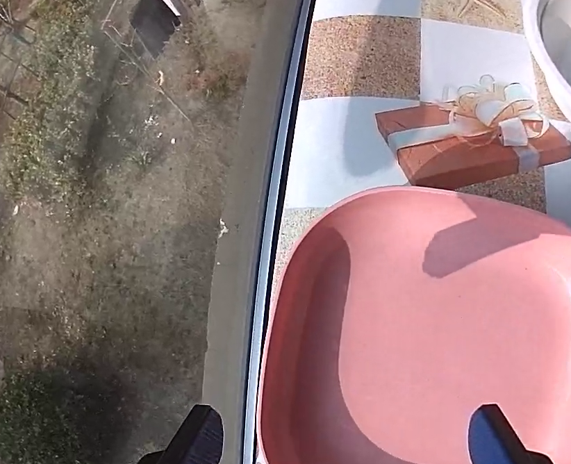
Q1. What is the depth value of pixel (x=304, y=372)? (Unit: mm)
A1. Maybe 184mm.

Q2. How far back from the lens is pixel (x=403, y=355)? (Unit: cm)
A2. Pixel (x=403, y=355) sits about 17.5cm away.

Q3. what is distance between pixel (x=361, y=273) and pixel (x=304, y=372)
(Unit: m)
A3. Close to 0.051m.

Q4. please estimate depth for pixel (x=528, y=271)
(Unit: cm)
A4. It's about 17.1cm away.

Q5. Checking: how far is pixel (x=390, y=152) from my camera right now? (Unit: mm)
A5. Around 202mm.

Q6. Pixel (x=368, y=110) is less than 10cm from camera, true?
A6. No

